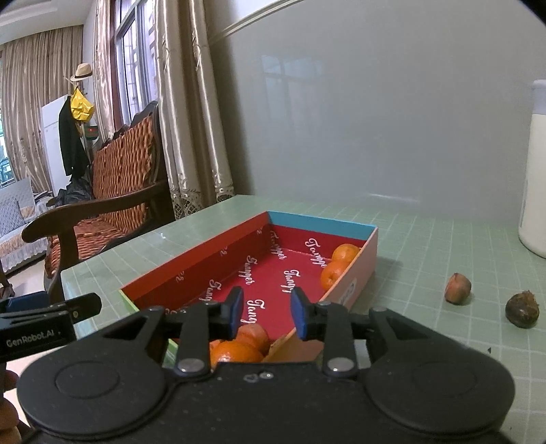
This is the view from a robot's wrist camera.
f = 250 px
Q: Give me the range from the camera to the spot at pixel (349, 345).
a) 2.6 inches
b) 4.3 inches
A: a
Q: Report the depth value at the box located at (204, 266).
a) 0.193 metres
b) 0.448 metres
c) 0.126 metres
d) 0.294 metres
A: d
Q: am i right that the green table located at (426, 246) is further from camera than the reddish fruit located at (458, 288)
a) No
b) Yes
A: b
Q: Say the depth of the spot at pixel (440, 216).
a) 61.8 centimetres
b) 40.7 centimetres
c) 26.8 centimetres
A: b
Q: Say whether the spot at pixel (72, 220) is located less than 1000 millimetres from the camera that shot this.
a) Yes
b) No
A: a
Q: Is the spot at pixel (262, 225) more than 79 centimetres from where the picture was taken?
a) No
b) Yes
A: a
